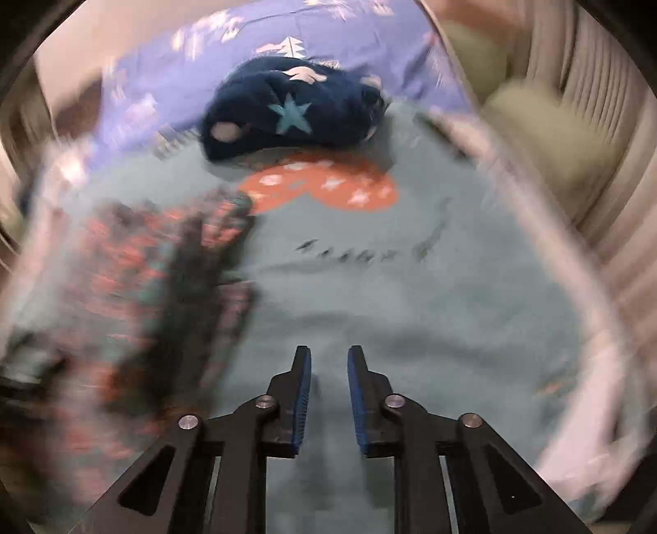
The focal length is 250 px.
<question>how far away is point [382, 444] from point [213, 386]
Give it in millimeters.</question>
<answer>107</answer>
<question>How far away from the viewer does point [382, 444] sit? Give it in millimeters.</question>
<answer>65</answer>
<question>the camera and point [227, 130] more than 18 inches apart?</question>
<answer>No</answer>
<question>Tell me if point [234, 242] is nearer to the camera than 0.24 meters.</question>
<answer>Yes</answer>
